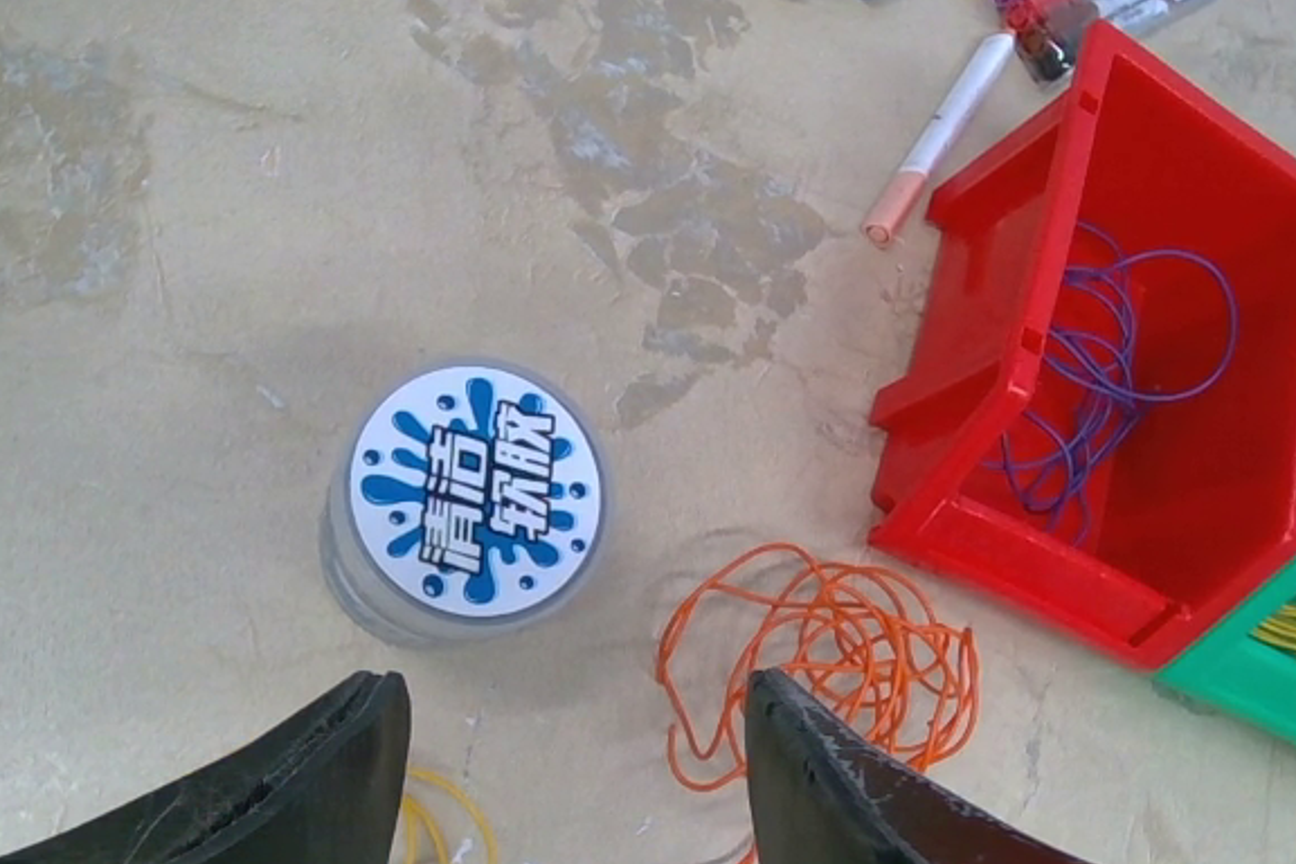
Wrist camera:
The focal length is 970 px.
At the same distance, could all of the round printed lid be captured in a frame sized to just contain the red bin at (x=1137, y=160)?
yes

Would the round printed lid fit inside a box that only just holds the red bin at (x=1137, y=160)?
yes

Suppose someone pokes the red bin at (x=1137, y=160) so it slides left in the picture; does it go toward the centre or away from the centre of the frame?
toward the centre

